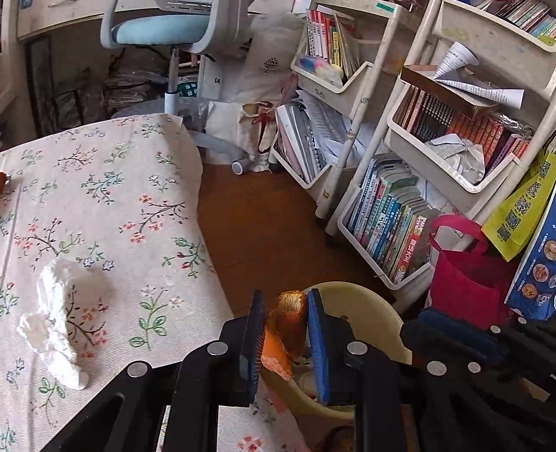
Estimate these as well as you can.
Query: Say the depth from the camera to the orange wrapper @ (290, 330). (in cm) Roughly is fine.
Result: 11 centimeters
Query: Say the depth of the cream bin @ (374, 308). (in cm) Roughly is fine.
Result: 41 centimeters
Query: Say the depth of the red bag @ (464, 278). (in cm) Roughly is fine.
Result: 38 centimeters
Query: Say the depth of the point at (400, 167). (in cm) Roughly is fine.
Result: 71 centimeters
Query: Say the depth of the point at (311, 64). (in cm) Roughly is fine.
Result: 63 centimeters
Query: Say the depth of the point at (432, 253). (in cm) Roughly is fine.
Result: 55 centimeters
